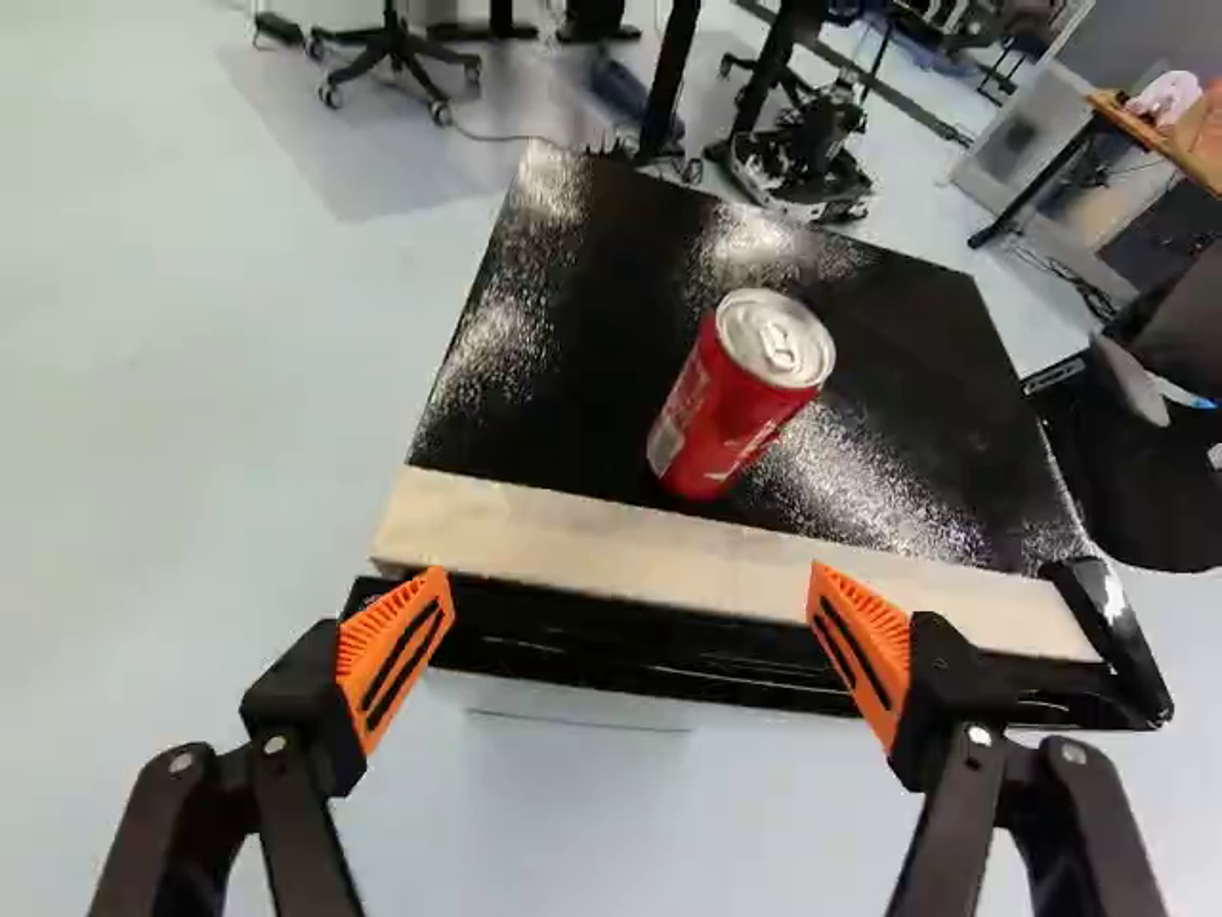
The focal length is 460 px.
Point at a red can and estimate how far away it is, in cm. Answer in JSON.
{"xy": [760, 358], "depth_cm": 18.4}
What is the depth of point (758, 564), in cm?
25.1
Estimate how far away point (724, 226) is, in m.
0.410
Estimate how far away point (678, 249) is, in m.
0.375
